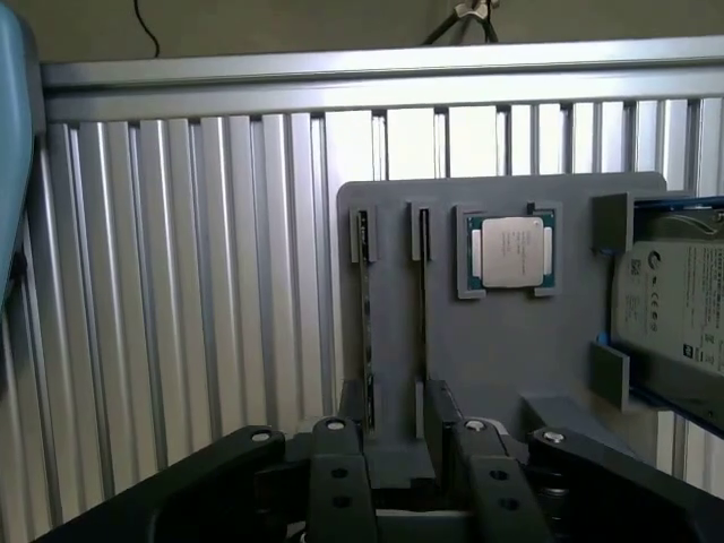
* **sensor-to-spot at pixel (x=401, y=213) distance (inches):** 11
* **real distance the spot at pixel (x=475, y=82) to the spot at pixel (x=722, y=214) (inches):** 6
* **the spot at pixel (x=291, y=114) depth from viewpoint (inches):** 11
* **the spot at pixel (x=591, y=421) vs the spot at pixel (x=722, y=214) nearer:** spot at pixel (x=722, y=214)
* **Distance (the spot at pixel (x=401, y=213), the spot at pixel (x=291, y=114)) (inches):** 4
